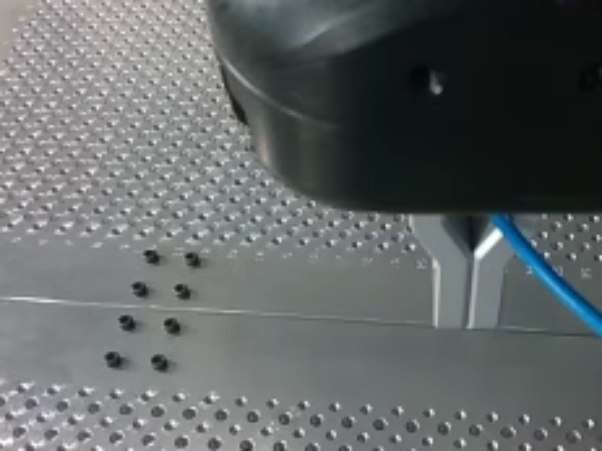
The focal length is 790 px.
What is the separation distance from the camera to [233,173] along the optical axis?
0.653 meters

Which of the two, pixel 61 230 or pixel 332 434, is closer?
pixel 332 434

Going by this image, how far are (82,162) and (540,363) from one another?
39.9 centimetres

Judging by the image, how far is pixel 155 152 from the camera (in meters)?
0.679

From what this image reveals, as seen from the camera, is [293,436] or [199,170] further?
[199,170]

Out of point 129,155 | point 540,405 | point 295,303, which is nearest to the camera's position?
point 540,405

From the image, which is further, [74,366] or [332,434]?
[74,366]

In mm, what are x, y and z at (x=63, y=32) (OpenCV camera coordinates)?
(-222, -181, 807)

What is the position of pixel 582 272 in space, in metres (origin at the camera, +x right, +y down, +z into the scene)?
(0.203, 0.033, 0.553)

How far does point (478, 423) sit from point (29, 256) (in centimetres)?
34.5

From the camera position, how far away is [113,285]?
582 millimetres

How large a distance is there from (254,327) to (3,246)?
205 mm

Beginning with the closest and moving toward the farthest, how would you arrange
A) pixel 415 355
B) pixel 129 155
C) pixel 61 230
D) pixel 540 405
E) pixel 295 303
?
pixel 540 405, pixel 415 355, pixel 295 303, pixel 61 230, pixel 129 155

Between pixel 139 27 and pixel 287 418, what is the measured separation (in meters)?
0.463

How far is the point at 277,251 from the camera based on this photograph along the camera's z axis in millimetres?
591

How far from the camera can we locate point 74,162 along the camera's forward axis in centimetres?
67.6

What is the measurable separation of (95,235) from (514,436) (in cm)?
34.1

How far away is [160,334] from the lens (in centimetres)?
54.7

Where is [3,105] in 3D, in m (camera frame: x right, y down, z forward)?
(-0.253, -0.102, 0.735)

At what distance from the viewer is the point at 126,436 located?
1.628 ft

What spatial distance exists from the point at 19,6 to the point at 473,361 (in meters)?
0.593

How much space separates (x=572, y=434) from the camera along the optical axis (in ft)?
1.530

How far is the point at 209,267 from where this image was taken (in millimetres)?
586
